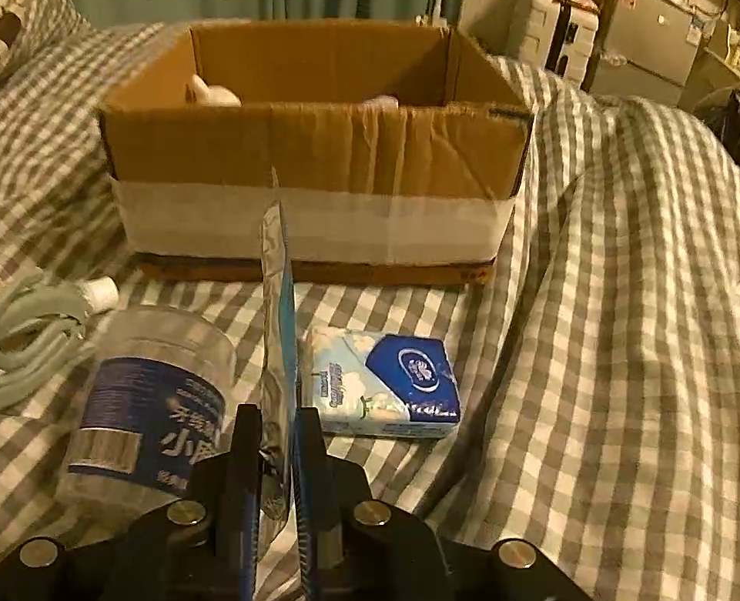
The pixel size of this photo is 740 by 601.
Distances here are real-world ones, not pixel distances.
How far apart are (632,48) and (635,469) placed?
182.1 cm

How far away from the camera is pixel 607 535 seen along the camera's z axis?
164mm

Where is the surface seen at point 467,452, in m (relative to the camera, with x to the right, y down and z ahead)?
(0.050, 0.073, 0.221)

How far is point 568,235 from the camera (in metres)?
0.314

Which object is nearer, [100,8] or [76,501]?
[76,501]

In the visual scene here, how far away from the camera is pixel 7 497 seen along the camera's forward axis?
0.153 metres

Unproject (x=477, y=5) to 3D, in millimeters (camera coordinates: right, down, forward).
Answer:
(539, -1290, 1787)

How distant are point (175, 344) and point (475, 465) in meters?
0.147

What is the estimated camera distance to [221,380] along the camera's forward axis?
18.7cm

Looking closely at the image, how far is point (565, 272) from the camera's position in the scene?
11.31 inches

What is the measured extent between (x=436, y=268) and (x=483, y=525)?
0.497ft

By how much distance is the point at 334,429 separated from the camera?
0.691ft

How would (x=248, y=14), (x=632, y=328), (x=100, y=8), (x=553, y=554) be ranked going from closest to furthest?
(x=553, y=554) < (x=632, y=328) < (x=100, y=8) < (x=248, y=14)

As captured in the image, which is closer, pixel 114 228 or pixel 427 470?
pixel 427 470

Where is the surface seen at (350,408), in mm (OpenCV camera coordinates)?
(-8, 47, 205)

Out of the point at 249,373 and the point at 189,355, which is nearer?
the point at 189,355

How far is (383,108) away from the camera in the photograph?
20.2cm

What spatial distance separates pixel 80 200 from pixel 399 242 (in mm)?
264

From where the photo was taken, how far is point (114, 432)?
0.480ft

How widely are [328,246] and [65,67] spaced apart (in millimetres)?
461

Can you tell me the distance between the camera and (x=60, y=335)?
0.200 metres

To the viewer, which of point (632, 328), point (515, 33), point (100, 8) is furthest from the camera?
point (515, 33)

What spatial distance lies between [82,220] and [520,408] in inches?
12.82
